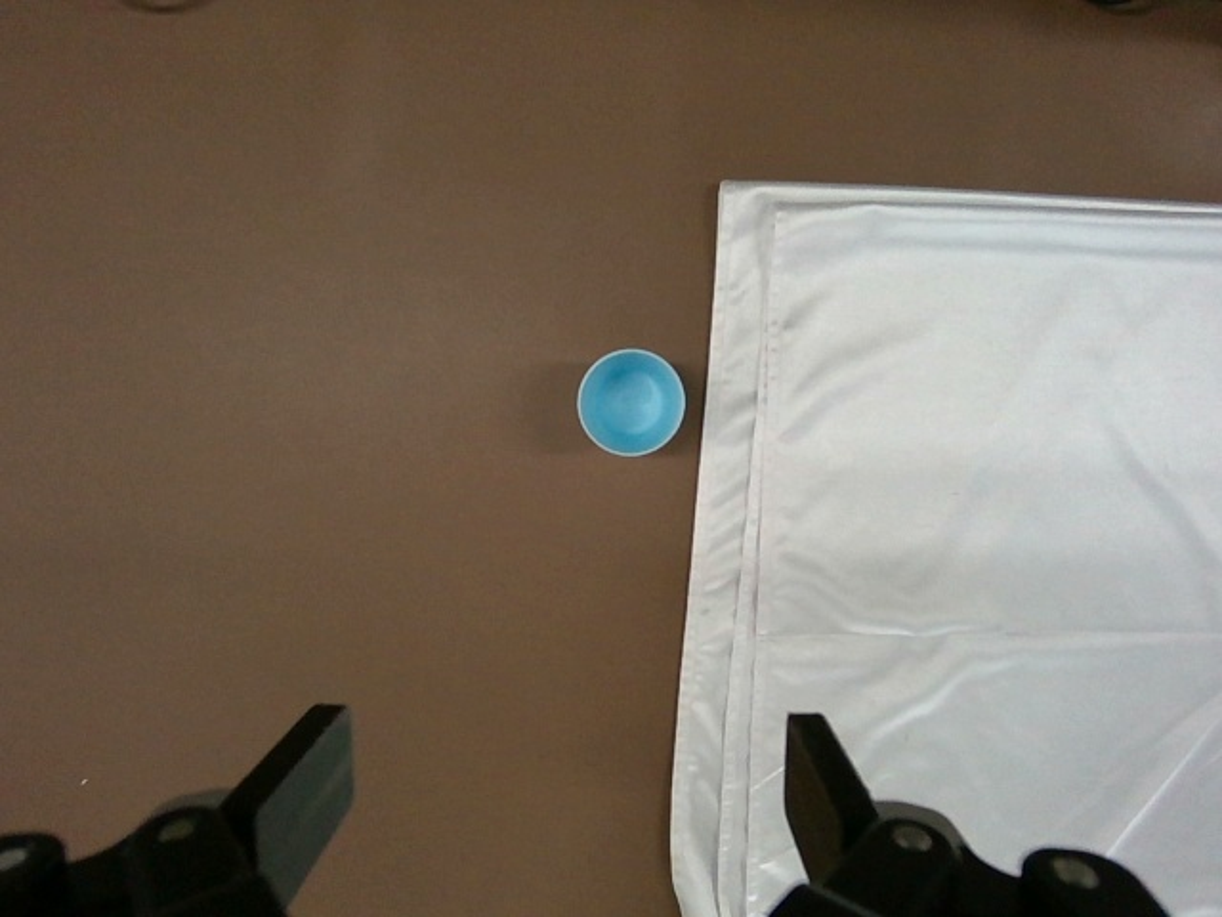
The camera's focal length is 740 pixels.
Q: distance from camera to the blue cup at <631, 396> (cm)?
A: It's 59.1 centimetres away.
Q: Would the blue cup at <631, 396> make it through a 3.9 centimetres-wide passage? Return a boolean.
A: False
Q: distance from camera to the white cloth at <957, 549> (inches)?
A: Depth: 24.3 inches.
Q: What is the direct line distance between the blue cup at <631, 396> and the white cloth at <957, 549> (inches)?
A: About 11.9 inches apart.
